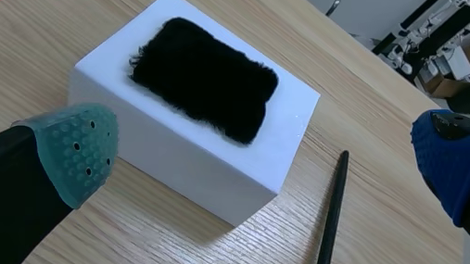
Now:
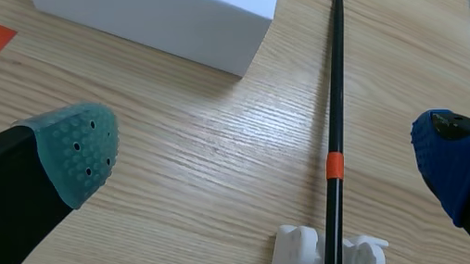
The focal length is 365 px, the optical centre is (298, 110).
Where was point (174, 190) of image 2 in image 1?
out of view
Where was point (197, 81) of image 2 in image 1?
[192, 223]
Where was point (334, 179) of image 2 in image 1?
out of view
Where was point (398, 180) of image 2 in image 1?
out of view
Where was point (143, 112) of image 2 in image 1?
[129, 249]
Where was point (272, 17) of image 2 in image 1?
[278, 190]
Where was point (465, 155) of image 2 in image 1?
on the gripper
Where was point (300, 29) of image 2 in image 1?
[302, 185]
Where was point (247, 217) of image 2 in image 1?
out of view
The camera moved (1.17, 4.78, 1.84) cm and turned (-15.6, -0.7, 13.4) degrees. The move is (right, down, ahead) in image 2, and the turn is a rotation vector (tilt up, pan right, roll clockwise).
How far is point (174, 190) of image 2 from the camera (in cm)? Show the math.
In image 1: out of view, so can't triangulate
Depth ≈ 23.7 cm
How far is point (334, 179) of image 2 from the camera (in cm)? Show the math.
In image 1: out of view, so can't triangulate
Depth ≈ 25.3 cm
